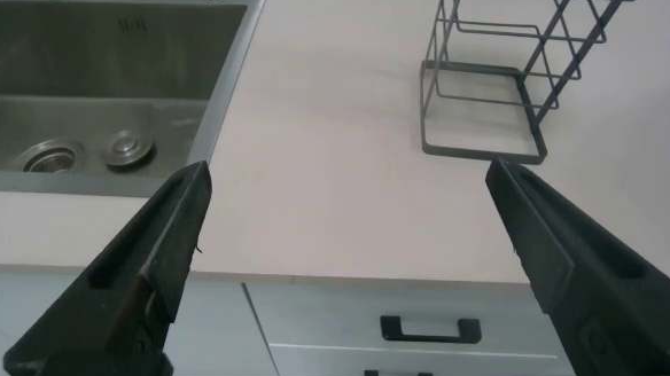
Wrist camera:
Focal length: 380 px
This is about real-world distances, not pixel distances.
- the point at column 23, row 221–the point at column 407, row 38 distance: 46.7 cm
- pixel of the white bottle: white bottle not visible
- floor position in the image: no floor visible
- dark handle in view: Y
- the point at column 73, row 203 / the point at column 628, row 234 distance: 48.2 cm
